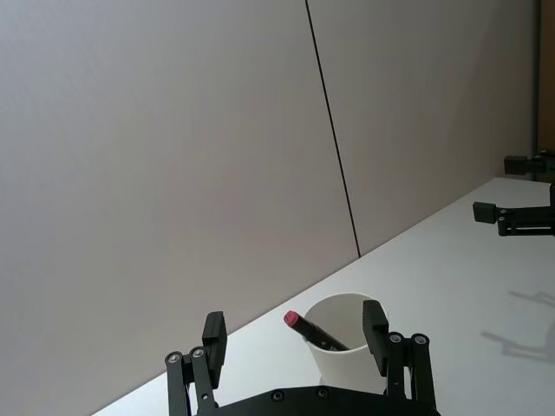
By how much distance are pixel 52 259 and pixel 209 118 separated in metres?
0.259

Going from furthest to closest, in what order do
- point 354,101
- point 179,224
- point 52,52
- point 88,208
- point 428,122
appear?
1. point 428,122
2. point 354,101
3. point 179,224
4. point 88,208
5. point 52,52

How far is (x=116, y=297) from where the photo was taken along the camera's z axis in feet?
1.475

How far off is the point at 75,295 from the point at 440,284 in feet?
1.679

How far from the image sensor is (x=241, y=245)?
521 millimetres

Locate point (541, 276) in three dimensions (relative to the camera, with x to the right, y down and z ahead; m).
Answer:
(0.380, 0.107, 0.490)

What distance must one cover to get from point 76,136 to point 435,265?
555 millimetres

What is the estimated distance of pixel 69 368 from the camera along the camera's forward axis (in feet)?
1.438

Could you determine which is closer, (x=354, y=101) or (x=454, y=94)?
(x=354, y=101)

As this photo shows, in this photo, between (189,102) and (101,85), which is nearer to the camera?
(101,85)

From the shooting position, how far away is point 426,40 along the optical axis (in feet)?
1.973

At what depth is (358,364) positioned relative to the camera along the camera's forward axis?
305 mm

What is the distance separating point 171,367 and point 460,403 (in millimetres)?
336

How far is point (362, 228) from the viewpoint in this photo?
0.629 meters

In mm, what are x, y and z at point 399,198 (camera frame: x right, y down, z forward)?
(233, -7, 660)

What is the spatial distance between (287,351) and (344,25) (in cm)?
49.2

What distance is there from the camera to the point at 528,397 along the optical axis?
34.4 centimetres

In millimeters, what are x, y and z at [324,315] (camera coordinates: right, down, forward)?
(50, 123, 373)

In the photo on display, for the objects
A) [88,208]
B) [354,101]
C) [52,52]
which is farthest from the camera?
[354,101]

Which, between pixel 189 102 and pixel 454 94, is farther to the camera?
pixel 454 94

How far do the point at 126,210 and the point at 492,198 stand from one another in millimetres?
708

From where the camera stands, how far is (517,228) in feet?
0.947

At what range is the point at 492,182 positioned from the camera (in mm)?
786
